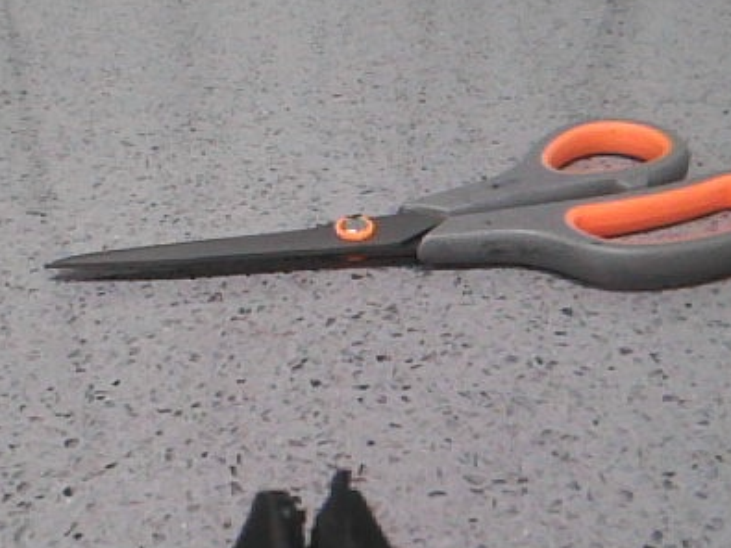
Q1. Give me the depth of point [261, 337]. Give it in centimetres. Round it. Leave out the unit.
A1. 22

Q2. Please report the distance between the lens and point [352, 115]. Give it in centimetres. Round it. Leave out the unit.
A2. 33

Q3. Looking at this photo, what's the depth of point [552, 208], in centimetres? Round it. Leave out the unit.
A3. 26

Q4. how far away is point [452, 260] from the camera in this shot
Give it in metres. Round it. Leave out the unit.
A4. 0.25

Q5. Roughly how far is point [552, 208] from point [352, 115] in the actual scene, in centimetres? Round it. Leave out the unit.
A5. 10

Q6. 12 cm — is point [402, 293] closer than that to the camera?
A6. no

